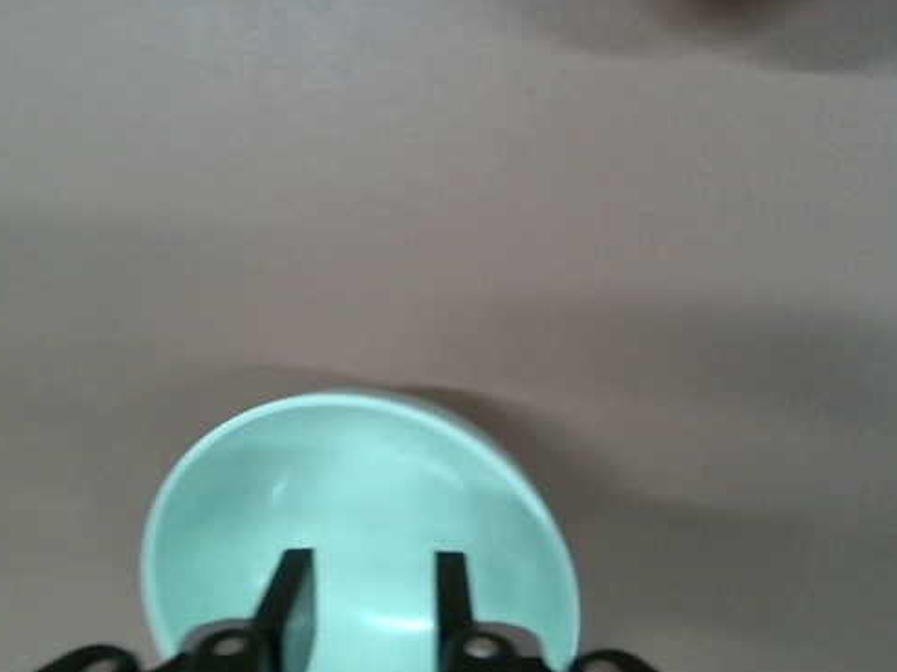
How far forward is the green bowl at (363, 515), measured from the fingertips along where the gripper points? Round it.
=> About 9 cm, forward only.
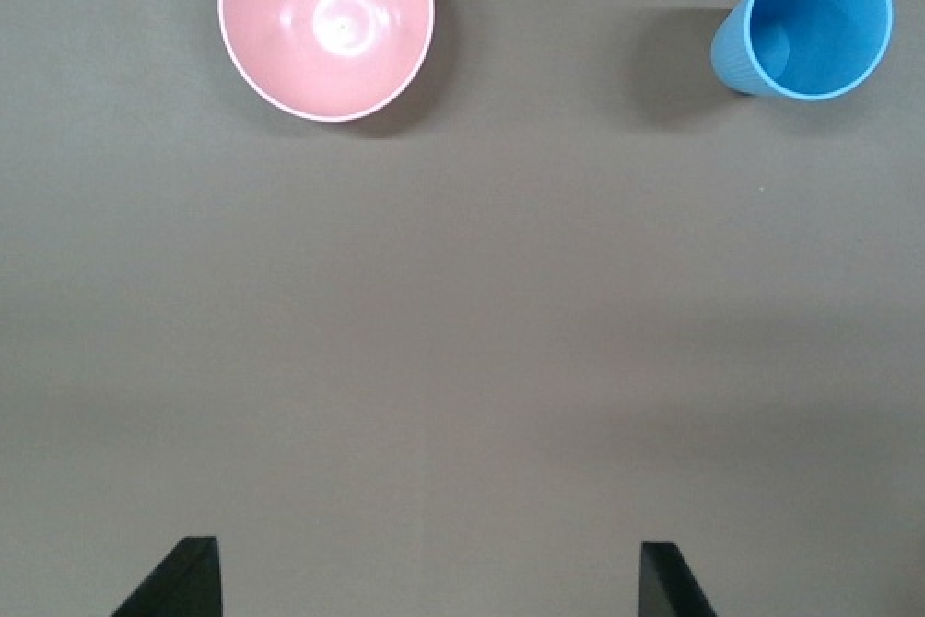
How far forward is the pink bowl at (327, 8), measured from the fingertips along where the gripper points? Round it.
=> About 35 cm, forward only.
